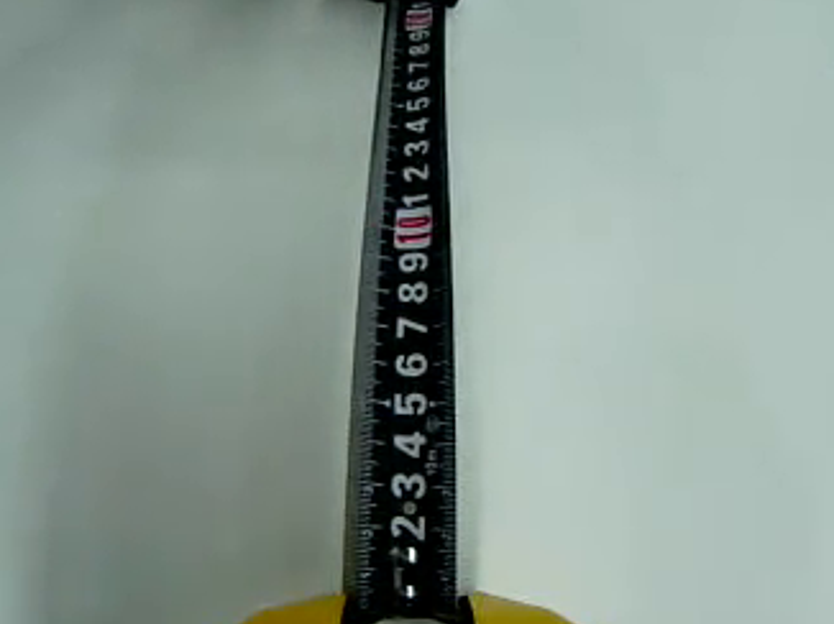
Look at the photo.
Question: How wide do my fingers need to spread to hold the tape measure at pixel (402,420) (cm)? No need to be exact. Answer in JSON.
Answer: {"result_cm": 2}

